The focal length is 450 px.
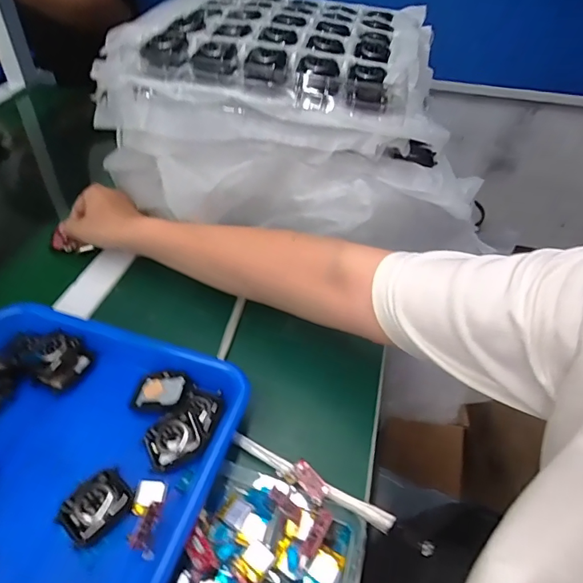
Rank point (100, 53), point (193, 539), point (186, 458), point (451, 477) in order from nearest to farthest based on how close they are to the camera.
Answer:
point (193, 539), point (186, 458), point (100, 53), point (451, 477)

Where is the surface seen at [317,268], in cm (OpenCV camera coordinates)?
(2.1, -2.0, 37.5)

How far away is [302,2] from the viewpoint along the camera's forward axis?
516mm

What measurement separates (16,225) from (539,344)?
1.240 m

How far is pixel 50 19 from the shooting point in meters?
0.851

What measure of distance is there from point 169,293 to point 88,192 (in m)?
0.145

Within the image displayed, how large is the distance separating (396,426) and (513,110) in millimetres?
746

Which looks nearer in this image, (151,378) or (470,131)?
(151,378)

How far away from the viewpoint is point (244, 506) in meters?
0.319

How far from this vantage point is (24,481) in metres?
0.314

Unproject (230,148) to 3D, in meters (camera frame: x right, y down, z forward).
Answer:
(-0.058, -0.137, 0.425)

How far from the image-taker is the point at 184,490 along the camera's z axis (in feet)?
1.002

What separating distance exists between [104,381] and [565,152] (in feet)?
3.737

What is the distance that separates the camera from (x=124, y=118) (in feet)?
1.366

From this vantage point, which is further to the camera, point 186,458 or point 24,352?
point 24,352

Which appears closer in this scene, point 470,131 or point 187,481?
point 187,481

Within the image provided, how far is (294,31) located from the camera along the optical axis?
1.455ft

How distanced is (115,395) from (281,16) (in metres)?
0.409

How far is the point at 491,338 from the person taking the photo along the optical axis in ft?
0.896

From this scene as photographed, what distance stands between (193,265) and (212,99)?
0.155m

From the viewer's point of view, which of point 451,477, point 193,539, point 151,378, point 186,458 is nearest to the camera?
point 193,539

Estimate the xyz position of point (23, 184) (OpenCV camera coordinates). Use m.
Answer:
(-0.703, -0.282, 1.167)

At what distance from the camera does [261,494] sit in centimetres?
32.9
